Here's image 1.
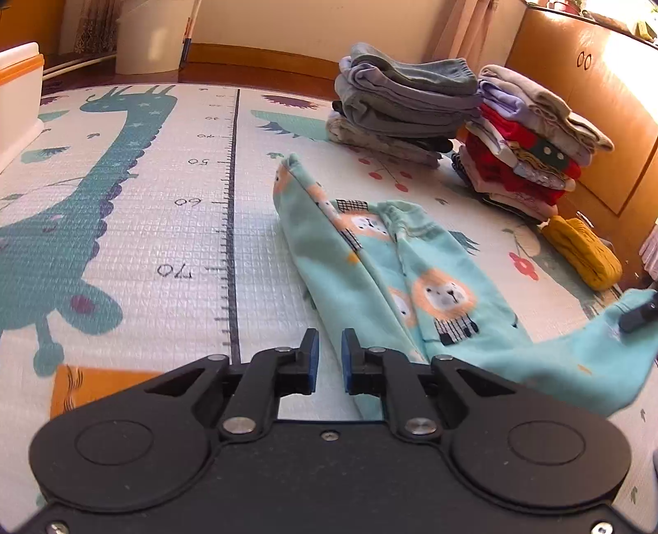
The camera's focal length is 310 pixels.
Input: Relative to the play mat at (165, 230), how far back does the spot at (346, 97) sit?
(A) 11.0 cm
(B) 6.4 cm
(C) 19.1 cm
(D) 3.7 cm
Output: C
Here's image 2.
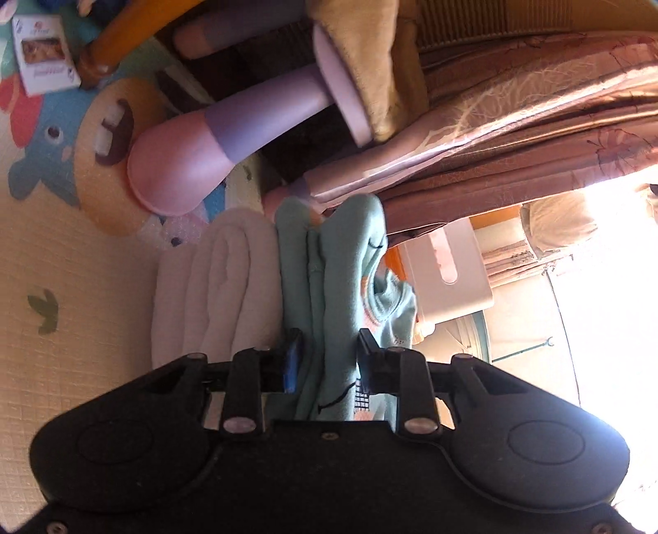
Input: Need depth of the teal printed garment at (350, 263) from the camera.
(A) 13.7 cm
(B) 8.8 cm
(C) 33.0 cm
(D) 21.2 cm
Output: A
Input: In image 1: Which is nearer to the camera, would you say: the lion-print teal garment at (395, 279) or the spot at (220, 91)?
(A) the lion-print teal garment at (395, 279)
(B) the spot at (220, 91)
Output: A
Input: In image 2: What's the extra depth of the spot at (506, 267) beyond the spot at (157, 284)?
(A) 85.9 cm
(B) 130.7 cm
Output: B
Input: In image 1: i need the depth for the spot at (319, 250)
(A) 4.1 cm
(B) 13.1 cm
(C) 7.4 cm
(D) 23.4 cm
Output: D
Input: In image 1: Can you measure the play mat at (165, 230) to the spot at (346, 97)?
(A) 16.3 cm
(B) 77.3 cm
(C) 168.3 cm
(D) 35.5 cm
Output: D
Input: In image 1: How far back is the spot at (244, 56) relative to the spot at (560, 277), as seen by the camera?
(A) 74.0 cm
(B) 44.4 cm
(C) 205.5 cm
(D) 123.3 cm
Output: A
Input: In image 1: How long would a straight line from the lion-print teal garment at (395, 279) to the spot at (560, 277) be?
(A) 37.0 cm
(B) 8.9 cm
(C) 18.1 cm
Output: A
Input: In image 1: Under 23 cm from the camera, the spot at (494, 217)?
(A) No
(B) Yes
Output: A
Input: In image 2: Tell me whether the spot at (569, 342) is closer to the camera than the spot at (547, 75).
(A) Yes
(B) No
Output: B
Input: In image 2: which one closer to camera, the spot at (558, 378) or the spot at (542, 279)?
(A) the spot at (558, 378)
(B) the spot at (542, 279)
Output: A
